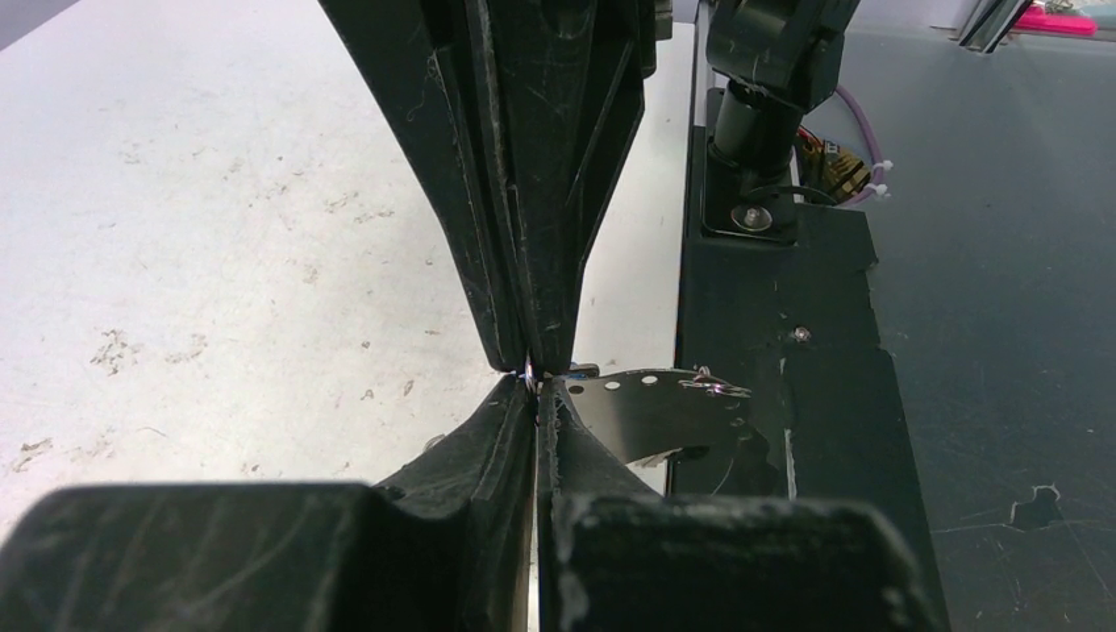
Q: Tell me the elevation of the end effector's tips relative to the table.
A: 168 millimeters
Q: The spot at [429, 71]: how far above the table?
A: 244 millimeters
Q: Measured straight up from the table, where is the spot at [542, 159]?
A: 231 millimeters
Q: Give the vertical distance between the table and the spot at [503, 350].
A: 188 millimeters
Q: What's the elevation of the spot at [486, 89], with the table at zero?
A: 242 millimeters
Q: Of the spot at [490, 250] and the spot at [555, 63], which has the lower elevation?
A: The spot at [490, 250]
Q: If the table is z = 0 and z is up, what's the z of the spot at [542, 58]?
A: 247 millimeters
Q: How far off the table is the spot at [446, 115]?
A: 237 millimeters
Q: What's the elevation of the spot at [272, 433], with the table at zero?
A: 0 millimeters
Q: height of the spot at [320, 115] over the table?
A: 0 millimeters
